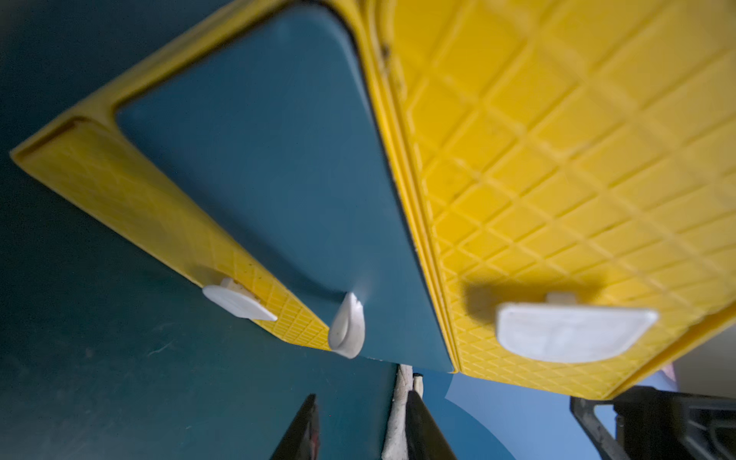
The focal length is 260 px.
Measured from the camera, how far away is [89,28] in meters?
0.12

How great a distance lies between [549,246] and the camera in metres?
0.06

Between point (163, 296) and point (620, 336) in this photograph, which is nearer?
point (620, 336)

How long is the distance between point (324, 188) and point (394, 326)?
0.263ft

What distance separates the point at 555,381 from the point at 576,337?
0.256 ft

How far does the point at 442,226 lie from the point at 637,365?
0.10m

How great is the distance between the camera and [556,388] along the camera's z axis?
0.454 feet

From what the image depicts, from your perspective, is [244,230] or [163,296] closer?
[244,230]

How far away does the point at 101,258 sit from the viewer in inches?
4.70

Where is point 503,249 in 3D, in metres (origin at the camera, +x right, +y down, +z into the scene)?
(0.036, 0.001, 0.066)

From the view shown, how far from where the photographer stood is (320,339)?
18.1 cm

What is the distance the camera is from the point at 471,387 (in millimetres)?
597

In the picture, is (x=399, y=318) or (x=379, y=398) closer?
(x=399, y=318)

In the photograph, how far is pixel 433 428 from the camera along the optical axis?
0.07m

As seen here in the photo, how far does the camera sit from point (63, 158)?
82mm

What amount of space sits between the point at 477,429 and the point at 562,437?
6.34 inches

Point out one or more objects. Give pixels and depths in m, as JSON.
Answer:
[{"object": "pulls", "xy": [573, 334], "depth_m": 0.075}]

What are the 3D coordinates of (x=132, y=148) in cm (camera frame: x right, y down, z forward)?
(-6.1, -2.4, 6.8)
